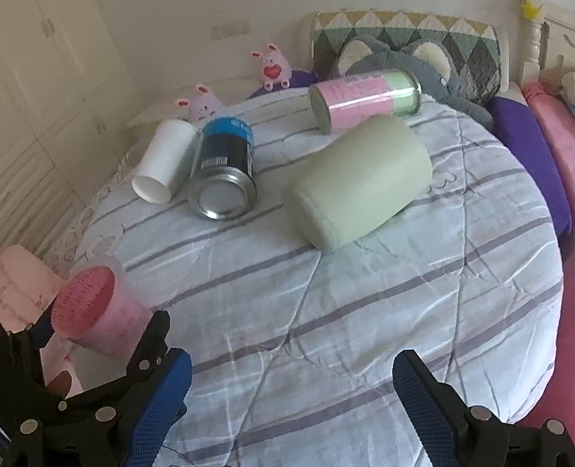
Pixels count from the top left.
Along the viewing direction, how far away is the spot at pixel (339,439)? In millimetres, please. 134
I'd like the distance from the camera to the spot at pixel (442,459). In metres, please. 0.058
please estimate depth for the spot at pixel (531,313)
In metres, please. 0.154
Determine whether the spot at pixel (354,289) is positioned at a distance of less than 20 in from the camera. Yes.
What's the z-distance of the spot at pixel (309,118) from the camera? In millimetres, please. 392
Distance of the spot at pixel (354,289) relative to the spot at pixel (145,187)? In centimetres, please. 25.6
